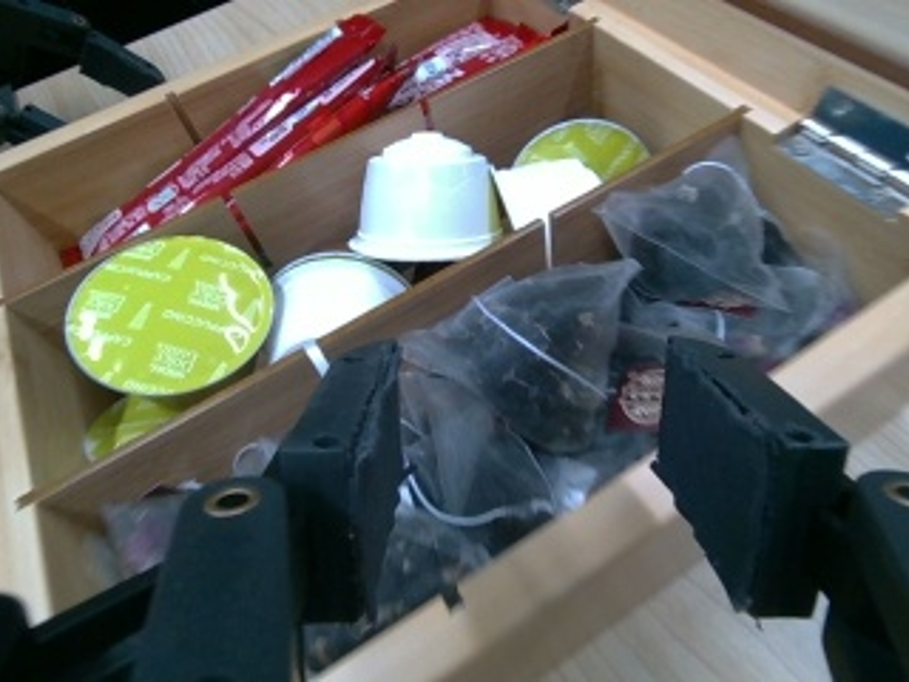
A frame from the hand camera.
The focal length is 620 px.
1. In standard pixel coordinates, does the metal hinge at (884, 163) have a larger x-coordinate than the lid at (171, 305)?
Yes
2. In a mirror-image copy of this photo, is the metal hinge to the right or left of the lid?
Left
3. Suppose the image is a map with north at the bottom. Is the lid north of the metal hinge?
Yes
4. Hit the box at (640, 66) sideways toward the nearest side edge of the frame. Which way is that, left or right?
Right
